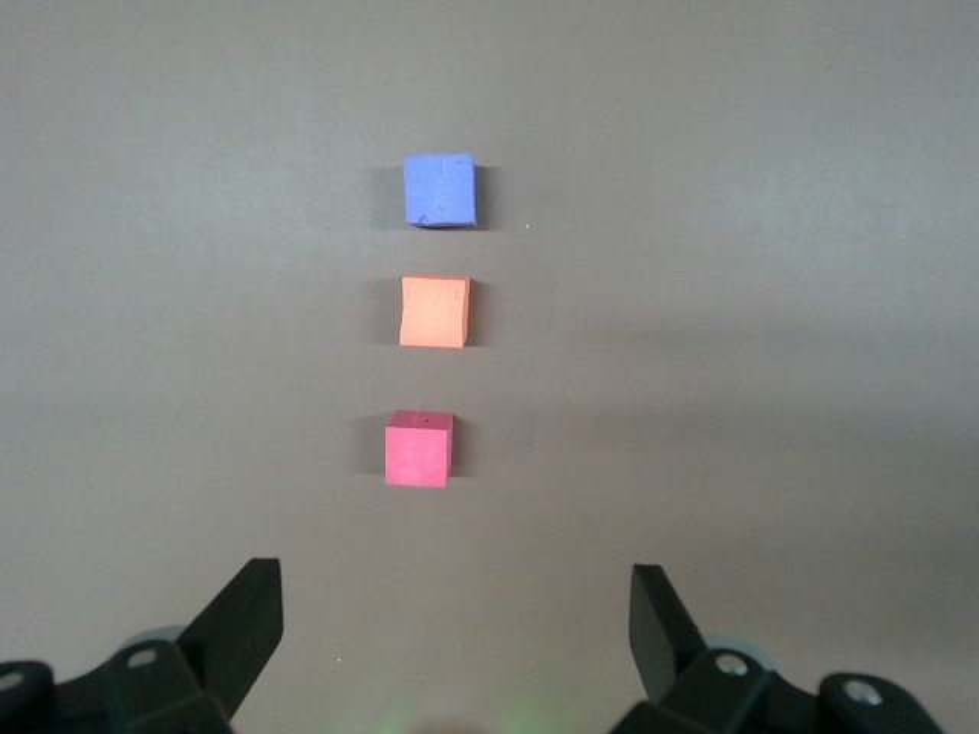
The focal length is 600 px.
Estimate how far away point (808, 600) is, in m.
0.665
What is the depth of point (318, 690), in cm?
69.1
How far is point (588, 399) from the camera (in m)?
0.622
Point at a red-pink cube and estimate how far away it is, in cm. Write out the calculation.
Position in the image: (416, 435)
Edge pixels: (416, 485), (420, 411)
Apparent size = sqrt((420 - 416)^2 + (485 - 411)^2) = 74 px
Real size: about 7.5 cm
Depth = focal length * real size / apparent size = 600 * 7.5 / 74 = 60.8 cm
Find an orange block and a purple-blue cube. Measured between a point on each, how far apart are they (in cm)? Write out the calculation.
Orange block: at (433, 302), depth: about 55.1 cm
Purple-blue cube: at (439, 182), depth: about 52.4 cm
Offset across the image: about 10.3 cm
Depth offset = 55.1 - 52.4 = 2.7 cm
Straight-line distance = sqrt(offset across the image^2 + depth offset^2) = sqrt(10.3^2 + 2.7^2) = 10.6 cm
